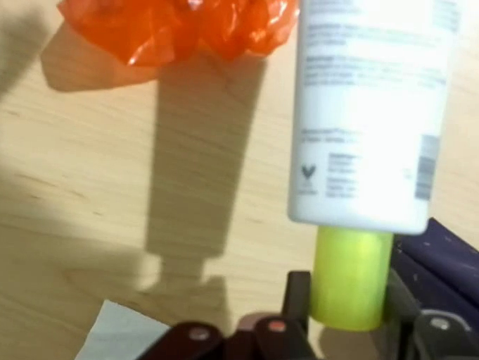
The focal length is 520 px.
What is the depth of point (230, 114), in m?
0.273
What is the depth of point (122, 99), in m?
0.267
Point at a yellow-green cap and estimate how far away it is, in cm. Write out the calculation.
Location: (350, 277)
Edges: (342, 329), (356, 230)
Apparent size = √((356 - 342)² + (329 - 230)²) = 100 px
Actual size ≈ 3.0 cm
Depth = focal length × actual size / apparent size = 520 × 3.0 / 100 = 15.6 cm
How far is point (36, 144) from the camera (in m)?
0.270
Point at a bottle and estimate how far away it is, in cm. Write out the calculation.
Location: (368, 149)
Edges: (292, 158), (434, 167)
Apparent size = √((434 - 292)² + (167 - 158)²) = 142 px
Actual size ≈ 4.0 cm
Depth = focal length × actual size / apparent size = 520 × 4.0 / 142 = 14.6 cm
